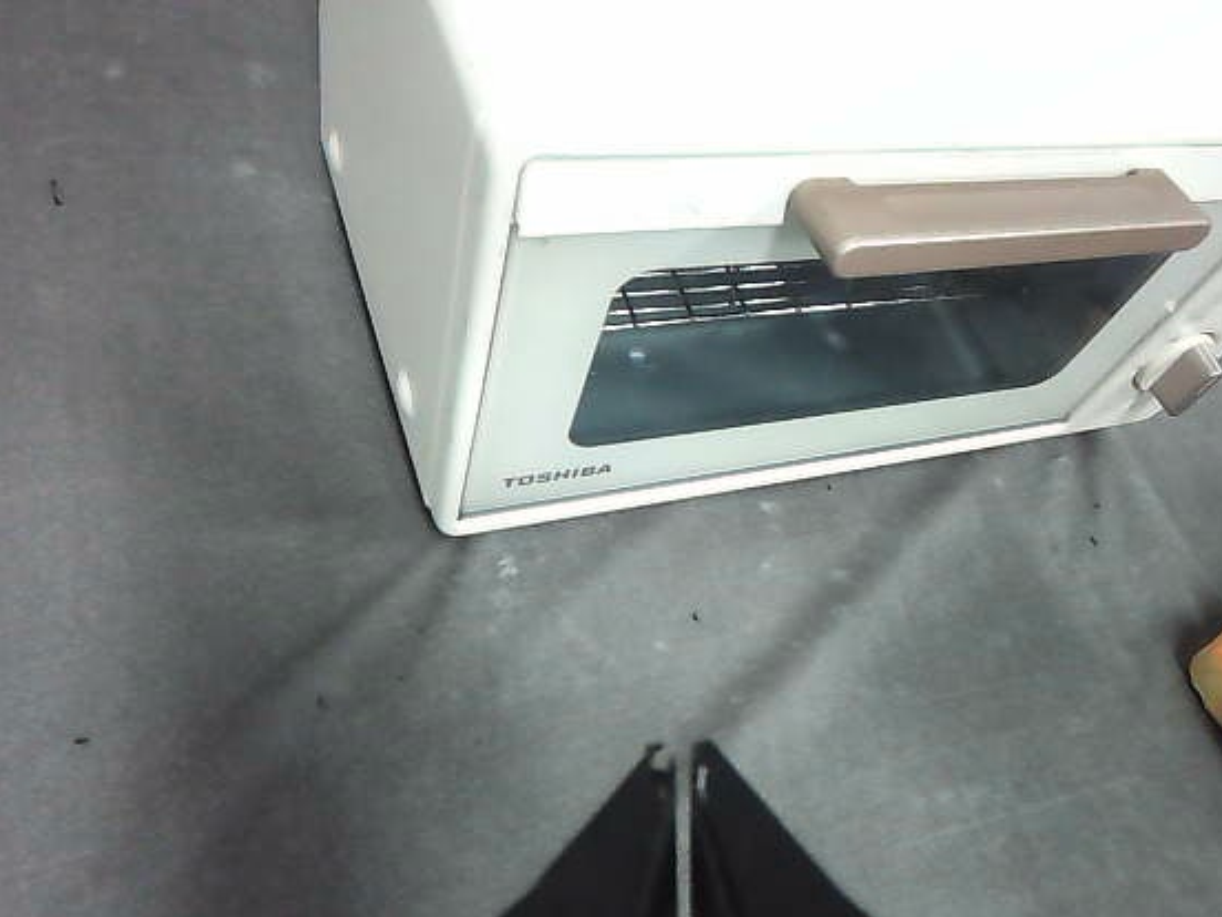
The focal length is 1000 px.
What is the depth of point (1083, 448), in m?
0.526
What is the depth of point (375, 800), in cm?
33.7
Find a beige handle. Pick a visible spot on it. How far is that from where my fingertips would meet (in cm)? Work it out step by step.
Where the fingertips would meet: at (684, 735), depth ≈ 13.3 cm
Beige handle: at (999, 222), depth ≈ 27.6 cm
Ahead = object depth − fingertip depth = 27.6 − 13.3 = 14.3 cm
Right of the fingertips ≈ 8.6 cm
Down from the fingertips ≈ -11.2 cm
Distance = √(ahead² + right² + down²) = √(14.3² + 8.6² + (-11.2)²) = 20.1 cm
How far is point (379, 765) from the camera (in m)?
0.343
